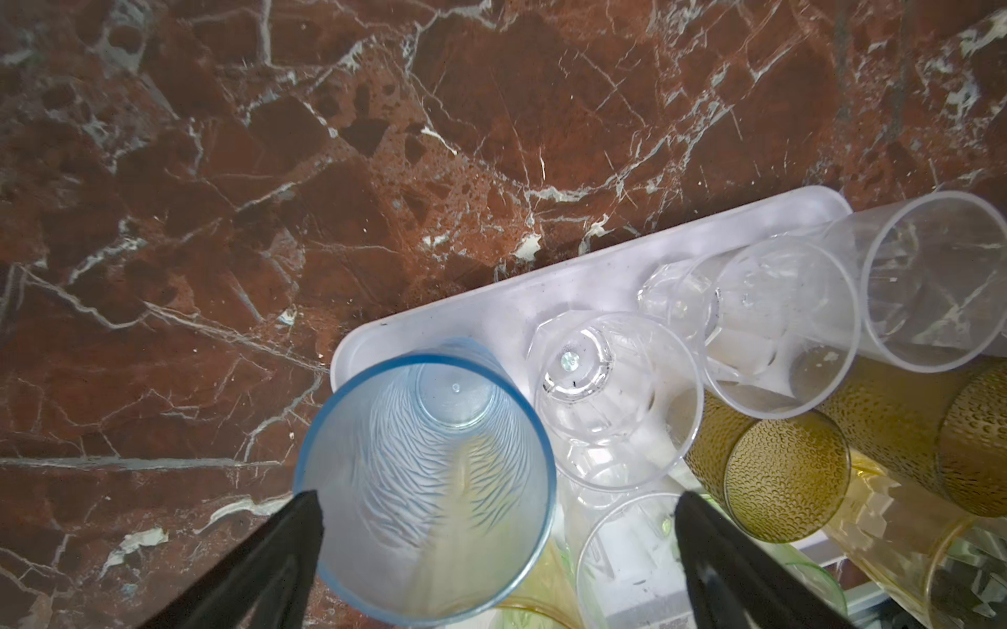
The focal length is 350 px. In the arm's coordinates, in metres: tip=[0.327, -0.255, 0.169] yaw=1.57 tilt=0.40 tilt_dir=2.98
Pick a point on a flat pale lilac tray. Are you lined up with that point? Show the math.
Flat pale lilac tray: at (491, 294)
Spot straight below the gripper: (482, 370)
Gap right in the image ≈ 0.006 m
Gap up in the image ≈ 0.052 m
Image right, in the arm's axes = (cos(yaw), sin(yaw)) = (cos(1.57), sin(1.57)) = (0.001, 1.000)
Image up, in the arm's axes = (-sin(yaw), cos(yaw)) = (-1.000, 0.001)
Move = gap right × image right + gap up × image up = 0.006 × (0.001, 1.000) + 0.052 × (-1.000, 0.001) = (-0.052, 0.006) m
New position = tip + move = (0.327, -0.255) + (-0.052, 0.006) = (0.275, -0.249) m
Length of the move = √((-0.052)² + 0.006²) = 0.052 m
Lined up (within 0.02 m)? 0.052 ≥ 0.02, so no
